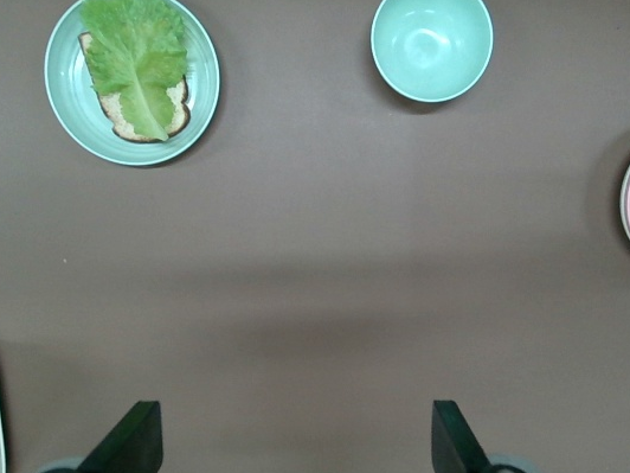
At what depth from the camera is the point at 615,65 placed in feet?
1.796

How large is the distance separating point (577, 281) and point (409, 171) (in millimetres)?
264

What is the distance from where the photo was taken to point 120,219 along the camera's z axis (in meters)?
0.575

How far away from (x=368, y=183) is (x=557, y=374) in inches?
14.11

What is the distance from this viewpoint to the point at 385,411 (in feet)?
1.986

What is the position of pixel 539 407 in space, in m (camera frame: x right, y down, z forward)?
(0.302, 0.230, 0.605)

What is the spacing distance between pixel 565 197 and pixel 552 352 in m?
0.205

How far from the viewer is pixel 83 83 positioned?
1.791 ft

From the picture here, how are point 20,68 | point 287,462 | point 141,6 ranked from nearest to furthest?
point 141,6 < point 20,68 < point 287,462

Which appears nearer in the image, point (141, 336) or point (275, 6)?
point (275, 6)

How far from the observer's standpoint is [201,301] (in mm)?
588

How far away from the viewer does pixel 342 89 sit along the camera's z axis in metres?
0.553

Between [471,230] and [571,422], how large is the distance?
0.301 metres

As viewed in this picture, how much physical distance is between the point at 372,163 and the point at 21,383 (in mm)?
536

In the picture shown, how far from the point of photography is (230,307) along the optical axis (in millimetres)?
588

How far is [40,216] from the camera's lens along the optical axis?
22.63 inches

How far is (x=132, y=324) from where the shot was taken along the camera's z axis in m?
0.593

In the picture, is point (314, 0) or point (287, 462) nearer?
point (314, 0)

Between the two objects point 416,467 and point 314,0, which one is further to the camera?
point 416,467

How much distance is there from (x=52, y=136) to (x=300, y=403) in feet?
1.495

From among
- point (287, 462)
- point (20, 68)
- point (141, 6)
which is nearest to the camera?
point (141, 6)

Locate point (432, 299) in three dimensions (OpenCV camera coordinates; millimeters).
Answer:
(151, 81, 585)

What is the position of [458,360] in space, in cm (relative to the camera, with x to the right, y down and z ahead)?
(18.9, 16.3, 59.6)
